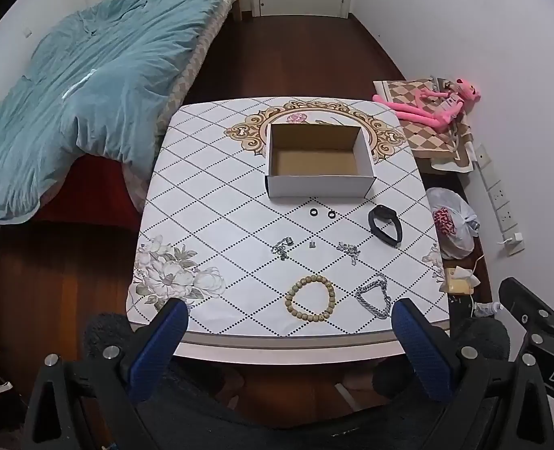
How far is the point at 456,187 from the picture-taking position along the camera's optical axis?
0.890 m

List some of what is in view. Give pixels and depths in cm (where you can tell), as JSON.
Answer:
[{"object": "black band", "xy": [385, 225]}, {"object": "wooden bead bracelet", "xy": [310, 297]}, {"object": "silver chain", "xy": [374, 297]}, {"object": "open cardboard box", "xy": [319, 162], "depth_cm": 47.1}]

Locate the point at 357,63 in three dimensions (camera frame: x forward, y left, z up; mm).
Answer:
(1361, -536, 1100)

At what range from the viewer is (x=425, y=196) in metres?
0.440

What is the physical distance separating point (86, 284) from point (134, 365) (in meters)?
1.113

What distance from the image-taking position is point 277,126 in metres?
0.435

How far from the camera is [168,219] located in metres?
0.434

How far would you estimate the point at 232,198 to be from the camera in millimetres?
447

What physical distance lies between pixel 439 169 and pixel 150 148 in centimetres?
93.9

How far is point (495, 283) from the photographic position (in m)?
0.658

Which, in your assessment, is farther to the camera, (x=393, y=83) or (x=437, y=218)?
(x=393, y=83)

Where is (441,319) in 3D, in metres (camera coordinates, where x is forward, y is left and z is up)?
(0.345, -0.288, -0.167)

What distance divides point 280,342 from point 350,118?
0.493 meters

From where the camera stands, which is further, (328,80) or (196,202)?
(328,80)

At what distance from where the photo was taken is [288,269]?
0.394m

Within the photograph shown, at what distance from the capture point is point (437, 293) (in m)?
0.364

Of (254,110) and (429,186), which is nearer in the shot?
(254,110)

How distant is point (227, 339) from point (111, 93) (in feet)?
1.798
